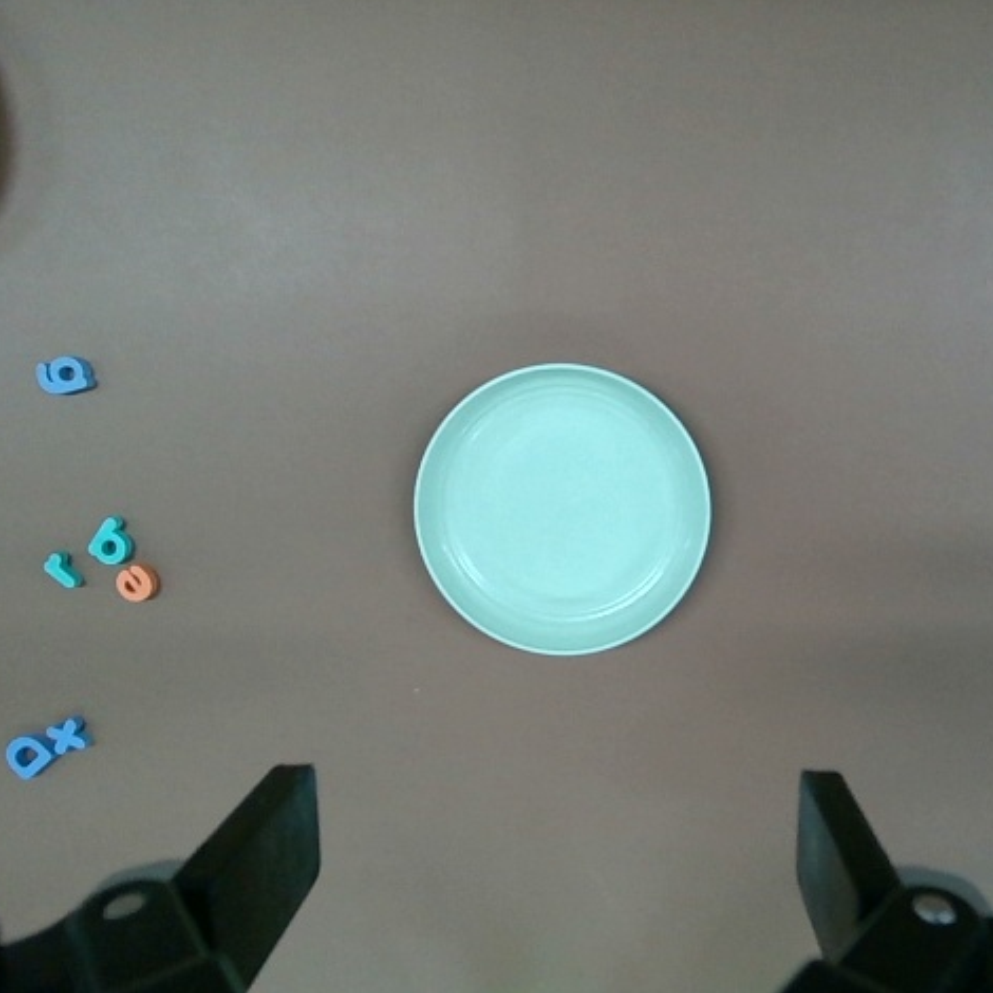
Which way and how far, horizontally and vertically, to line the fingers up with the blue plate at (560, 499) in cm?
left: 2.6, up: 0.7

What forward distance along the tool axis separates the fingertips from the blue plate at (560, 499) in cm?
40.8

